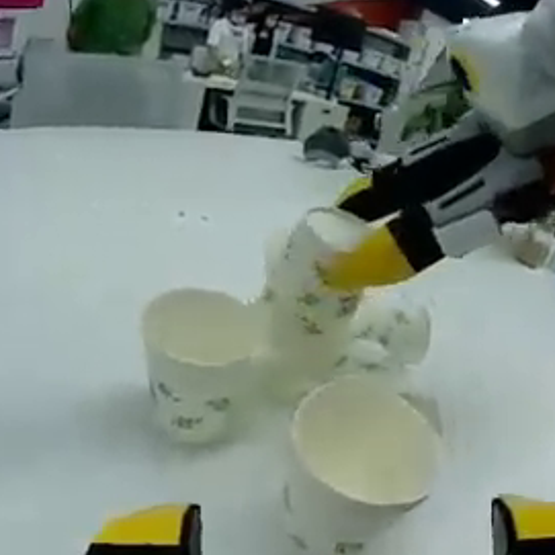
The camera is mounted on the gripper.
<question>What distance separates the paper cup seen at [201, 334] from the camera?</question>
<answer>The depth is 25.0cm.</answer>
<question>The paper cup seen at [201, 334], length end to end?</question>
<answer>around 9.8cm</answer>
